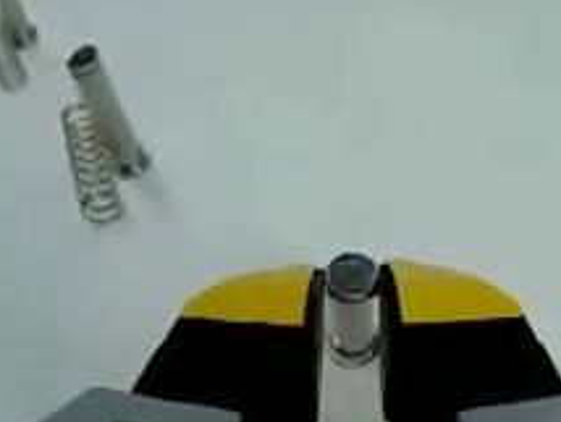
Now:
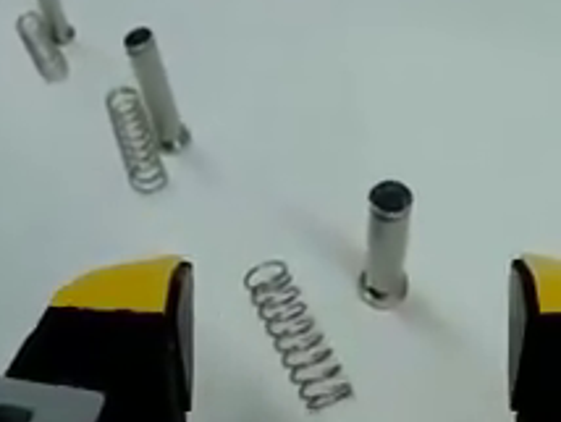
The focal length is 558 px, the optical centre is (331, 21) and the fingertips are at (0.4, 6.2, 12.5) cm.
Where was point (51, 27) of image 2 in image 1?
[11, 29]
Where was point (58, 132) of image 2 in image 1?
[16, 144]
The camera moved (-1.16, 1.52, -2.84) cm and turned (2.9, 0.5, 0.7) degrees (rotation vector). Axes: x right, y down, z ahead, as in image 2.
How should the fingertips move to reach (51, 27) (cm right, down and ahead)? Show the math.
In image 1: (11, 29)
Lens distortion: too large to triangulate
Depth ≈ 28.0 cm
Right of the camera ≈ -15.5 cm
Down from the camera ≈ 0.4 cm
From the fingertips = (right, down, depth) − fingertips = (-15.5, 0.4, 28.0) − (0.4, 6.2, 12.5) = (-15.9, -5.8, 15.5) cm
If I closed now, would that point be between the fingertips? no
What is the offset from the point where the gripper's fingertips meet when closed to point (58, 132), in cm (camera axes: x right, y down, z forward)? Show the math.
In image 1: (16, 144)
Lens distortion: too large to triangulate
Depth ≈ 23.3 cm
Right of the camera ≈ -12.6 cm
Down from the camera ≈ 5.2 cm
From the fingertips = (right, down, depth) − fingertips = (-12.6, 5.2, 23.3) − (0.4, 6.2, 12.5) = (-13.0, -1.0, 10.8) cm
If I closed now, would that point be between the fingertips? no
